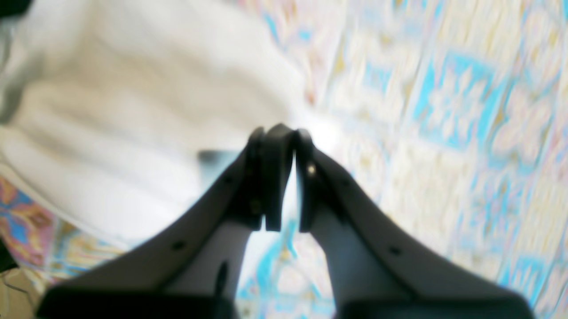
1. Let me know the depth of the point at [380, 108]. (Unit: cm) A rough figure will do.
The depth is 23 cm.
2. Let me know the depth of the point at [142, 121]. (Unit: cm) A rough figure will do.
The depth is 20 cm.
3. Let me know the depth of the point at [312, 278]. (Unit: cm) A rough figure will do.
The depth is 24 cm.
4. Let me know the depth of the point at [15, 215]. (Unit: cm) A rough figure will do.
The depth is 19 cm.
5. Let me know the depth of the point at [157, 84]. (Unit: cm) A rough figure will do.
The depth is 19 cm.
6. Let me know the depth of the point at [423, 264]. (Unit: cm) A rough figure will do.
The depth is 5 cm.
